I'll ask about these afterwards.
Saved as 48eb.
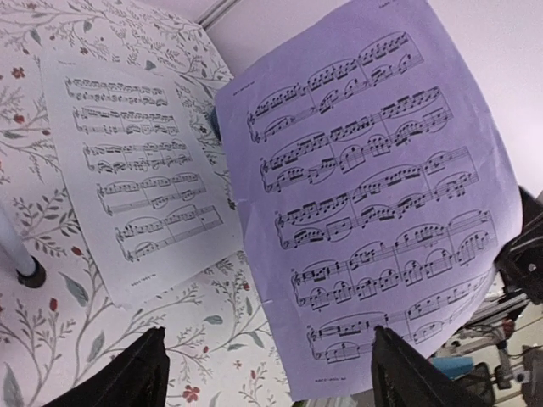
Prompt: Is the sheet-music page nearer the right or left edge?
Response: left

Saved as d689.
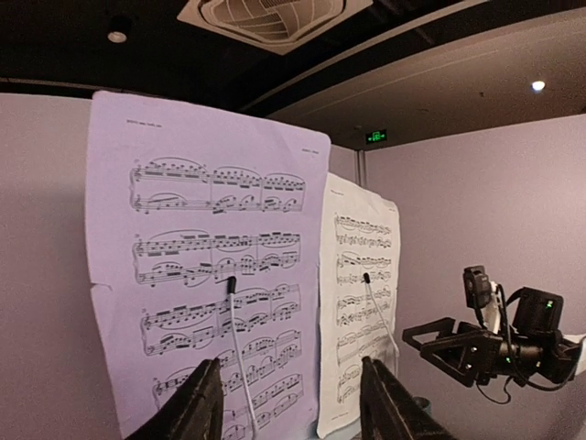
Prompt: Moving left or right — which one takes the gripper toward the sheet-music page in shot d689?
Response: left

